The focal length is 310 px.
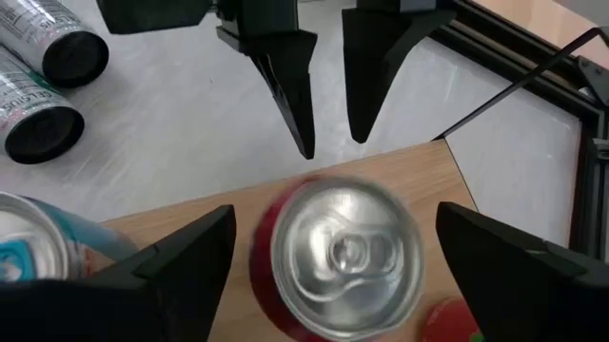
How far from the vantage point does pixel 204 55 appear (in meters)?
0.31

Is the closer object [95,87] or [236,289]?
[236,289]

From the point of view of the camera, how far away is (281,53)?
4.90 inches

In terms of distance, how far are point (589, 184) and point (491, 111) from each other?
132 millimetres

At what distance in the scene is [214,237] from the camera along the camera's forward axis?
8.3 cm

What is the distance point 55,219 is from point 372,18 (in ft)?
0.53

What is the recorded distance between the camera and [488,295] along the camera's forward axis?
0.269 feet

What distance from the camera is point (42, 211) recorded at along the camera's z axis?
9.1 cm

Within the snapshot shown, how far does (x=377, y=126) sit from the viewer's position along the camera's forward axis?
1.076 feet

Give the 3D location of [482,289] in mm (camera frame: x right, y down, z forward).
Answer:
(49, 33, 84)

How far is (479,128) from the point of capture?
355 millimetres

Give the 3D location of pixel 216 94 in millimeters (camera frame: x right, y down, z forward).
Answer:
(-85, -74, 300)

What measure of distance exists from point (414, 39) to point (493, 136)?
266 millimetres

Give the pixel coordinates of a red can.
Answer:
(338, 256)

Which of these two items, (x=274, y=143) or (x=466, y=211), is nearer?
(x=466, y=211)

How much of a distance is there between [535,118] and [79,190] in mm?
491

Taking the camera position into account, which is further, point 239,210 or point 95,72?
point 95,72

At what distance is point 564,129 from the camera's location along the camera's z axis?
0.38 metres
